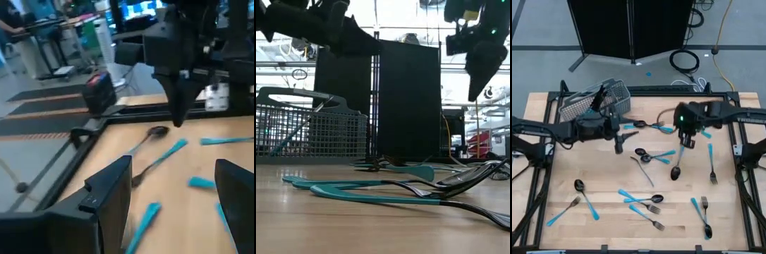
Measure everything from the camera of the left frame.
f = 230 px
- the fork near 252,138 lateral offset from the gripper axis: 0.19 meters to the right
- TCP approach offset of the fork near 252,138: 0.35 meters
